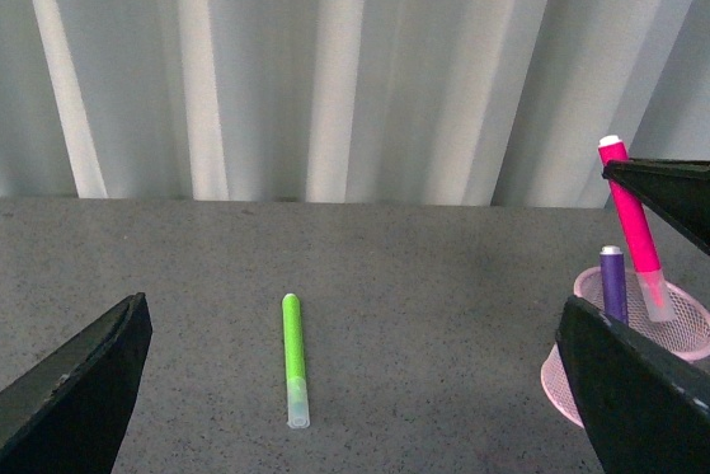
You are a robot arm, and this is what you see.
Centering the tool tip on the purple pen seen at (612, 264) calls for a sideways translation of 0.224 m right.
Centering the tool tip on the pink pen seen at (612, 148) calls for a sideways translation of 0.165 m right.
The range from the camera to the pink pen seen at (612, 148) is 0.282 m.
